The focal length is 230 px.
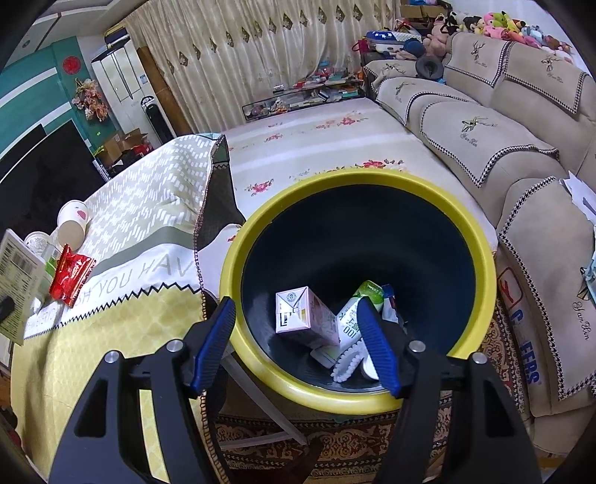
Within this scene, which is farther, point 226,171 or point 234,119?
point 234,119

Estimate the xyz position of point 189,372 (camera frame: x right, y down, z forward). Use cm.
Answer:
(-3.7, 4.4, 6.3)

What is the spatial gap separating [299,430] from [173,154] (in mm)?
823

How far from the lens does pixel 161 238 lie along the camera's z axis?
0.183 m

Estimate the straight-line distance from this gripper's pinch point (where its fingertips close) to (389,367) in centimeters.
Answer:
7.0

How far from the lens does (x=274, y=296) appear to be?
258mm

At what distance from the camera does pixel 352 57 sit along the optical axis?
187.7 cm

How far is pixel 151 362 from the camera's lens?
0.205 ft

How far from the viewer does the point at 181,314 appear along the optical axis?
5.27 inches

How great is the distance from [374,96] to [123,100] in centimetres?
257.7

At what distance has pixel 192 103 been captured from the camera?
2.186 meters

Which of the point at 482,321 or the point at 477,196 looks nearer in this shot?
the point at 482,321

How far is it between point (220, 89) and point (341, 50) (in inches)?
57.79

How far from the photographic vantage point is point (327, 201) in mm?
257

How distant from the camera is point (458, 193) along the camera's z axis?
794 mm

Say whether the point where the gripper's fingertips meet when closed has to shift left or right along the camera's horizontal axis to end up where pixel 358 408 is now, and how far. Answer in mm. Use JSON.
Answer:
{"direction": "right", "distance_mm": 35}

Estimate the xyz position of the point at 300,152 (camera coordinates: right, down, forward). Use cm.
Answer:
(2.9, -56.5, 134.0)

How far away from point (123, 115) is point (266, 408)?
278.3 centimetres

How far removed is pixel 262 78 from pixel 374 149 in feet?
6.181

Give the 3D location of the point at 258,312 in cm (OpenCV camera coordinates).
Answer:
(-3.7, 6.7, 21.8)

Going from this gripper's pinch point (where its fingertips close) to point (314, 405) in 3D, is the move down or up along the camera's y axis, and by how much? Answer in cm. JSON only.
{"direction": "down", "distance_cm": 5.9}

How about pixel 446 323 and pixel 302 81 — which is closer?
pixel 446 323

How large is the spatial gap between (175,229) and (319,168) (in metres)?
1.067

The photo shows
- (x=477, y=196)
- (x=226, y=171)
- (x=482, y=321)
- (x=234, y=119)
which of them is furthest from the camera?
(x=234, y=119)

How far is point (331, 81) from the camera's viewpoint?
1.906m

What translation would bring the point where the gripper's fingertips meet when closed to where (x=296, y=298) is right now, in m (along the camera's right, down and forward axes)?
(0.000, 0.023, 0.120)

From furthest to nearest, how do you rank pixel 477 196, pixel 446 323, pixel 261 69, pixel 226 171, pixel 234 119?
pixel 234 119
pixel 261 69
pixel 477 196
pixel 226 171
pixel 446 323
